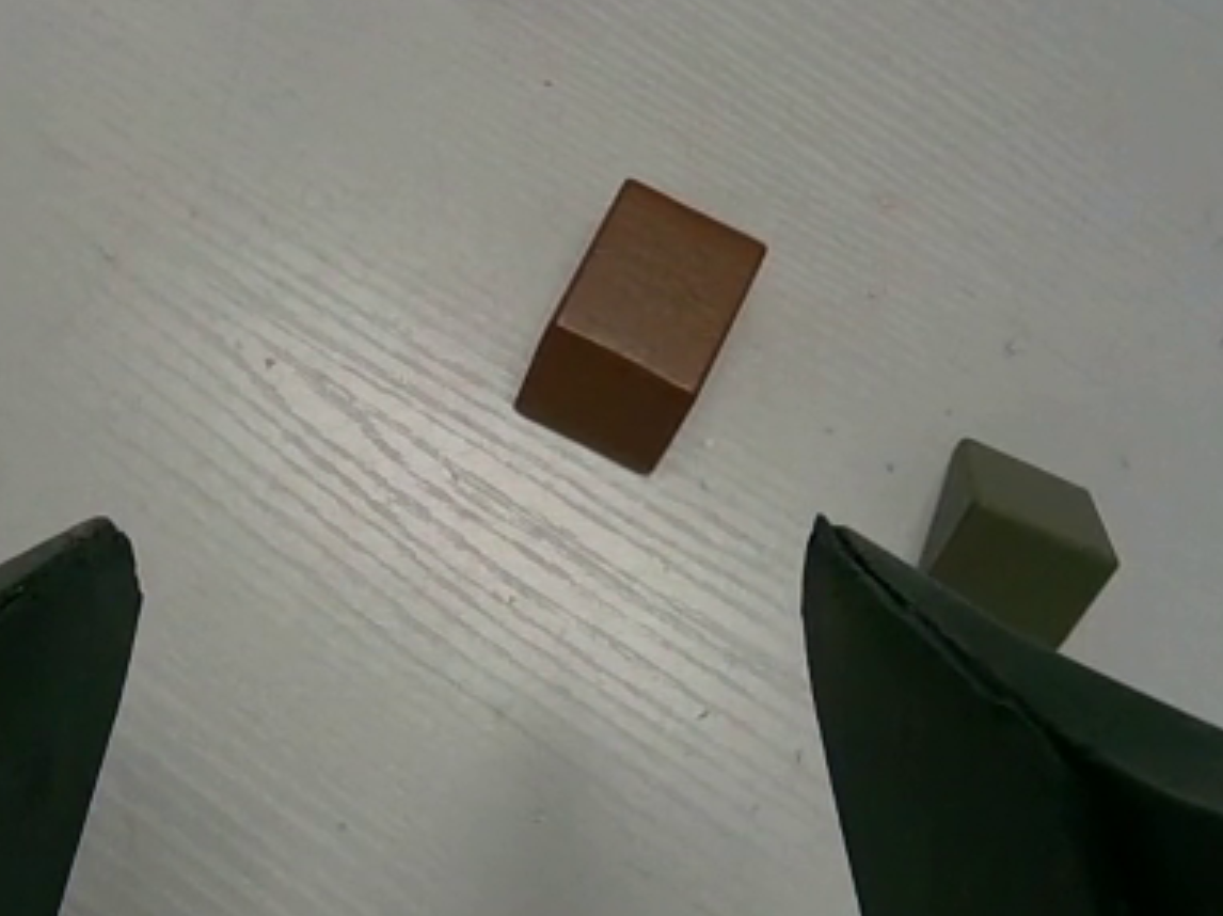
Q1. Would 'it's to the right of the dark grey-brown block at column 1019, row 542' be a correct hint for locating the brown block at column 657, row 293 in this photo?
A1. No

Q2. Numbering the items starting from the image's right edge, which gets number 1, the brown block at column 657, row 293 or the dark grey-brown block at column 1019, row 542?
A2. The dark grey-brown block

